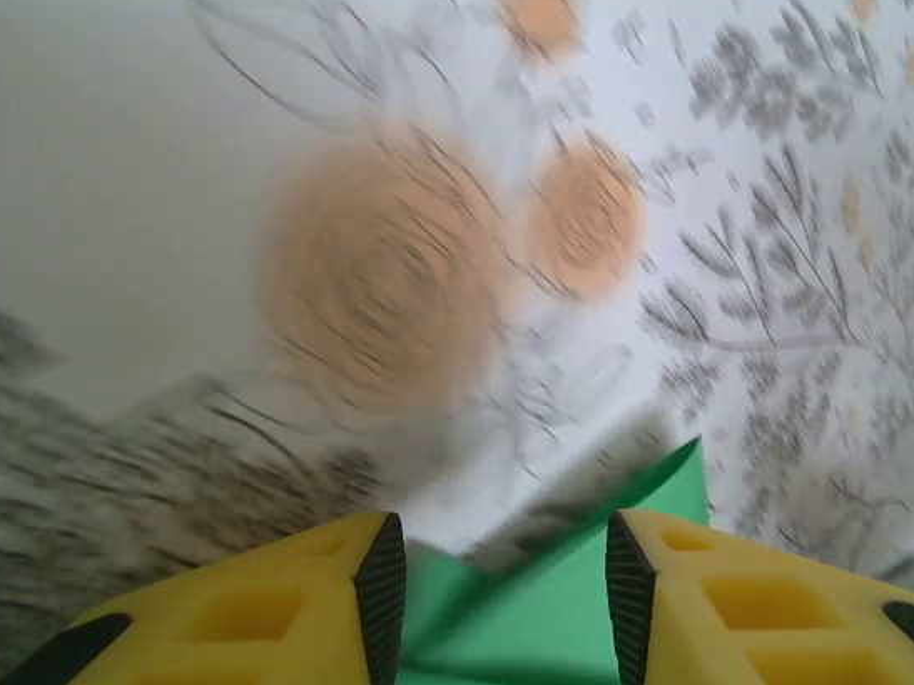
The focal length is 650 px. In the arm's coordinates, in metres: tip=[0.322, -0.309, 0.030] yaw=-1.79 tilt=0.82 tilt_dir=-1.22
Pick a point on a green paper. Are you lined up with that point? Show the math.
Green paper: pixel (530, 629)
Going straight down, the gripper lands at: (446, 511)
Error right in the picture ≈ 0.015 m
Error up in the picture ≈ -0.023 m
Picture right, in the arm's axes = (cos(yaw), sin(yaw)) = (cos(-1.79), sin(-1.79)) = (-0.217, -0.976)
Picture up, in the arm's axes = (-sin(yaw), cos(yaw)) = (0.976, -0.217)
Move = error right × picture right + error up × picture up = 0.015 × (-0.217, -0.976) + (-0.023) × (0.976, -0.217) = (-0.026, -0.010) m
New position = tip + move = (0.322, -0.309) + (-0.026, -0.010) = (0.296, -0.319) m
Distance to move = √((-0.026)² + (-0.010)²) = 0.028 m
Lined up (within 0.02 m)? 0.028 ≥ 0.02, so no
